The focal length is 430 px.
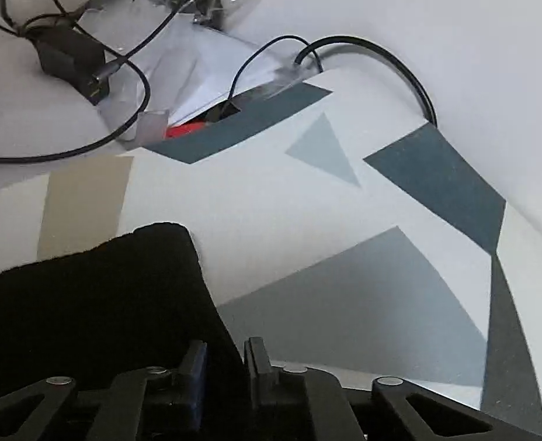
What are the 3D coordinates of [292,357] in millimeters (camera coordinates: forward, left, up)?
(193, -10, -61)

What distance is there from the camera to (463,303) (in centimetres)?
23.0

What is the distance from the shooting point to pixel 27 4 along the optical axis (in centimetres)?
41.4

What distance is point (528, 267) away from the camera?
0.261 meters

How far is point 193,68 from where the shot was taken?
1.190ft

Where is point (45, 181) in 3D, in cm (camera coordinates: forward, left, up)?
(23.9, 13.4, 2.5)

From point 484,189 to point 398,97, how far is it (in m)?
0.103

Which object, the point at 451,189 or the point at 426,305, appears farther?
the point at 451,189

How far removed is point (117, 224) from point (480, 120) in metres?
0.266

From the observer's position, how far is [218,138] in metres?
0.294

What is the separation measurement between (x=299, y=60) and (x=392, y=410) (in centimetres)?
34.6

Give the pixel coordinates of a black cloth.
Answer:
(25, 325)

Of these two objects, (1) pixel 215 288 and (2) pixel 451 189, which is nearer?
(1) pixel 215 288

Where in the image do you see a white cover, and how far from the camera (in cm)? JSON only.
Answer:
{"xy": [364, 214], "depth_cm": 26.6}

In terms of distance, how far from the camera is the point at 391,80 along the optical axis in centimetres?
34.4

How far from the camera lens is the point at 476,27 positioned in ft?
0.913

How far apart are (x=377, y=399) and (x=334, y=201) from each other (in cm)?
19.1

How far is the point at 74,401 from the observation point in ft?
0.264

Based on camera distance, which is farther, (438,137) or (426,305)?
(438,137)
